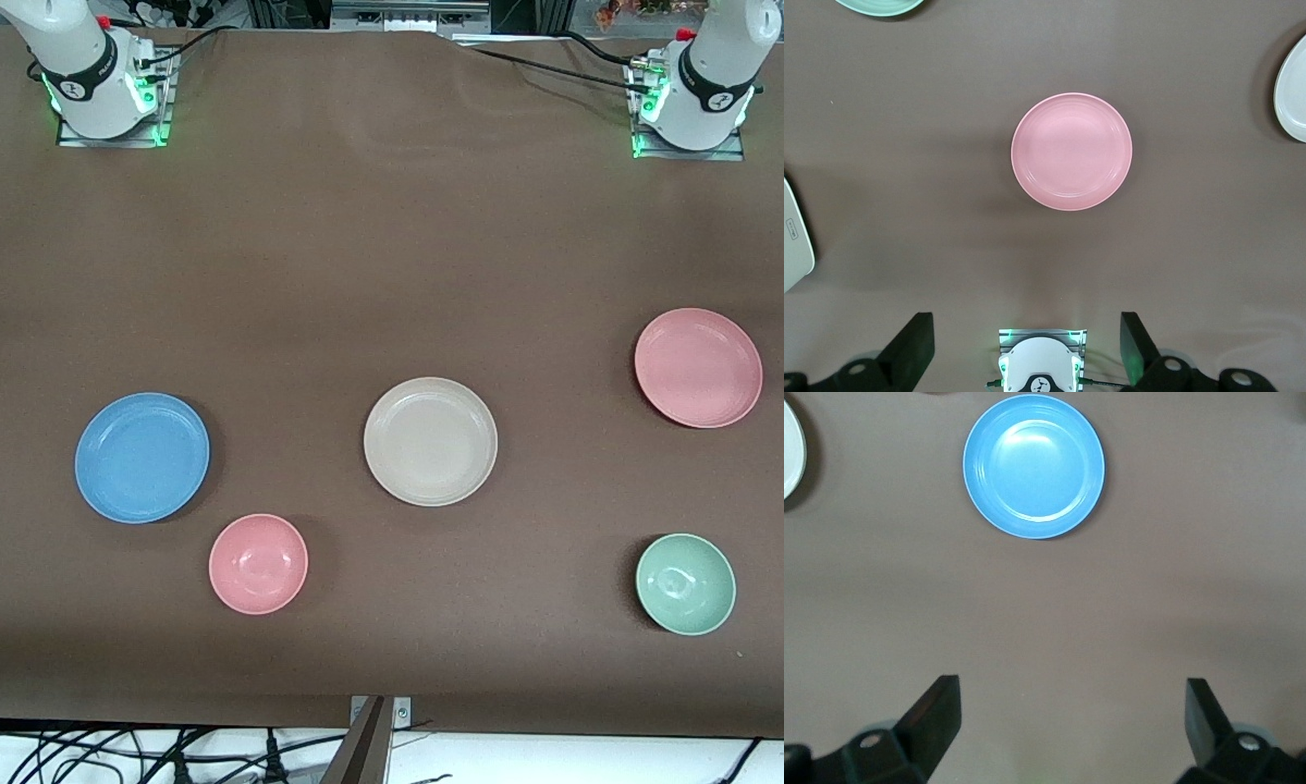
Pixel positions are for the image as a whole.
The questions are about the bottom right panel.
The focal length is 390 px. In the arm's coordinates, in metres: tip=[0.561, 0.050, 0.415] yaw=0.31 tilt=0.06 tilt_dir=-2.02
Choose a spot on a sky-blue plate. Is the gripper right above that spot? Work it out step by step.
Sky-blue plate: pixel (1033, 466)
Where the gripper would land: (1104, 542)
Offset right in the picture ≈ -0.100 m
Offset up in the picture ≈ 0.112 m
Picture right, in the arm's axes = (cos(yaw), sin(yaw)) = (cos(0.31), sin(0.31)) = (0.952, 0.305)
Picture up, in the arm's axes = (-sin(yaw), cos(yaw)) = (-0.305, 0.952)
Move = offset right × picture right + offset up × picture up = -0.100 × (0.952, 0.305) + 0.112 × (-0.305, 0.952) = (-0.129, 0.076) m
New position = tip + move = (0.561, 0.050) + (-0.129, 0.076) = (0.432, 0.126) m
Length of the move = √((-0.129)² + 0.076²) = 0.150 m
Lined up (within 0.02 m)? 0.150 ≥ 0.02, so no
